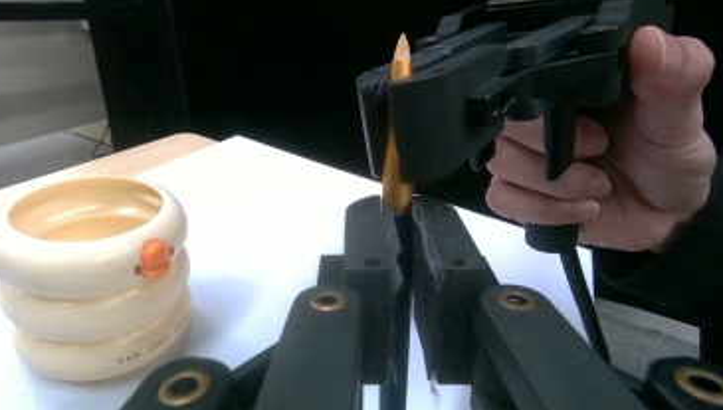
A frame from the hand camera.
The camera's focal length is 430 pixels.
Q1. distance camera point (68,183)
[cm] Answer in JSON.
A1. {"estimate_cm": 26.2}

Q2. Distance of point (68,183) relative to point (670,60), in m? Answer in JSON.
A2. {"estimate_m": 0.313}

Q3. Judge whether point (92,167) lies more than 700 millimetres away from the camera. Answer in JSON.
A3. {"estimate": false}

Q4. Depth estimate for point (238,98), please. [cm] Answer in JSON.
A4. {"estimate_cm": 134.0}

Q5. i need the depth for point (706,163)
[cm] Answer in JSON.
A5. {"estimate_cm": 18.8}

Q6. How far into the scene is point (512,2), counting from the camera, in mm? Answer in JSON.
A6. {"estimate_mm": 168}

